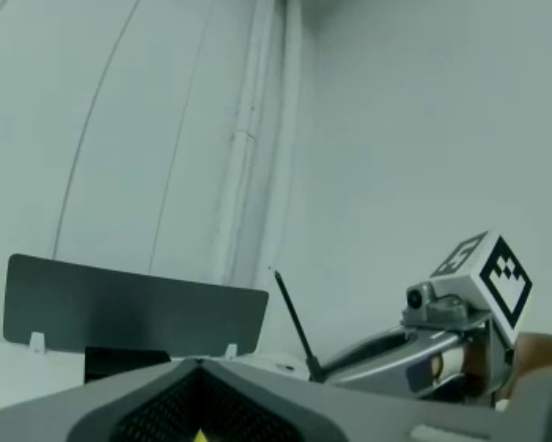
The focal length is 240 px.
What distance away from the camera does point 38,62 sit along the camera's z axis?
1.408 ft

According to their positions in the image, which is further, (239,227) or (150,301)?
(239,227)

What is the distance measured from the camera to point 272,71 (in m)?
1.112

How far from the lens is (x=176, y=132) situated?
0.761 metres

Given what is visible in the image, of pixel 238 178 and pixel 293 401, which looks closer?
pixel 293 401

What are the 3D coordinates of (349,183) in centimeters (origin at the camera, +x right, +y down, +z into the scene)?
(31.9, -16.1, 106.1)

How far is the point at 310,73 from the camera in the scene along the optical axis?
132.3 cm

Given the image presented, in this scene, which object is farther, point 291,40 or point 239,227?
point 291,40

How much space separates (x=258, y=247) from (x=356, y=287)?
0.404 m

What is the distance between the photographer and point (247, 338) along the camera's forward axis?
0.796m

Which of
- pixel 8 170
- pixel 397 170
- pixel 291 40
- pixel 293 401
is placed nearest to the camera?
pixel 293 401

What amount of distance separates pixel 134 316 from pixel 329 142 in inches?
44.13

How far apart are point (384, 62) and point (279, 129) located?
639 millimetres

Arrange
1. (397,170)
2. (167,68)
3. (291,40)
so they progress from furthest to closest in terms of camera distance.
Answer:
(291,40), (397,170), (167,68)

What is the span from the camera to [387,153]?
0.981 metres

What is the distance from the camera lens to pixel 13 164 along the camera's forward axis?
1.292 ft

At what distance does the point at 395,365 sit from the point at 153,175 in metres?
0.773

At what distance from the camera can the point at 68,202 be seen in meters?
0.510

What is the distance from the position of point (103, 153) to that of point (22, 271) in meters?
0.423

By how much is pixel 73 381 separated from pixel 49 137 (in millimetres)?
681

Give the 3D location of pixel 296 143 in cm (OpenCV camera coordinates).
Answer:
(10.5, -36.5, 115.1)

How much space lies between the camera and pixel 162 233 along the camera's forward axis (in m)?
0.715

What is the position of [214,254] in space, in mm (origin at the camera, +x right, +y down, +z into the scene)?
(-204, 112, 780)
